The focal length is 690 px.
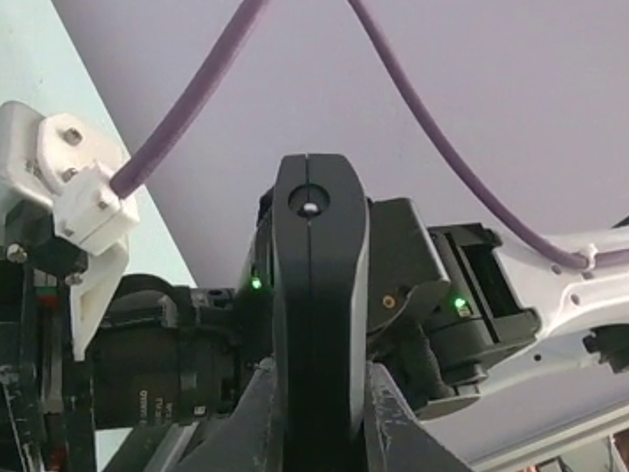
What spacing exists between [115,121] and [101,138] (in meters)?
0.647

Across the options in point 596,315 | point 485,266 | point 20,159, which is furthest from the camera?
point 596,315

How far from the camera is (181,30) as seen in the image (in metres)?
0.825

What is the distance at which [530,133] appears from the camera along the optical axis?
0.819 meters

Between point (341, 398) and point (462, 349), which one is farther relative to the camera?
point (462, 349)

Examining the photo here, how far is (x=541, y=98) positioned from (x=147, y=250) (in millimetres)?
483

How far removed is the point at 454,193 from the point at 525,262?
50.2 centimetres

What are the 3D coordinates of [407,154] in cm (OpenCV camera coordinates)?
(11.2, -9.7, 83.3)

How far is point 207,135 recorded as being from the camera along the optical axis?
84.5 cm

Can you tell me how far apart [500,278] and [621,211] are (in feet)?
1.879

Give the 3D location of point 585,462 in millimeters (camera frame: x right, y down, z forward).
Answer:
(412, 343, 1017)

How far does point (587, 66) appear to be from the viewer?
80.0cm

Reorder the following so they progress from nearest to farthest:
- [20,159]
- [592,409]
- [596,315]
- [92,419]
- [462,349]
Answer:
[20,159] < [92,419] < [462,349] < [596,315] < [592,409]

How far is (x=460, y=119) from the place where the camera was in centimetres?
82.1

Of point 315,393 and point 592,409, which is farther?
point 592,409

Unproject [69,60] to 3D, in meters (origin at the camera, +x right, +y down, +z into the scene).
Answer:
(-0.257, -0.184, 0.741)

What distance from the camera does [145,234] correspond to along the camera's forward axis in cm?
73.1

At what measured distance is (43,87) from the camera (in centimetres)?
64.3

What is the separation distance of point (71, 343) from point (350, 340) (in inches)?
7.06

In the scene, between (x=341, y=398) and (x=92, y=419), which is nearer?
(x=341, y=398)

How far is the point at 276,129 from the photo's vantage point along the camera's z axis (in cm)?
83.9

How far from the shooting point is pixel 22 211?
0.672ft

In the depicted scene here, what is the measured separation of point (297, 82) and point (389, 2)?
139mm
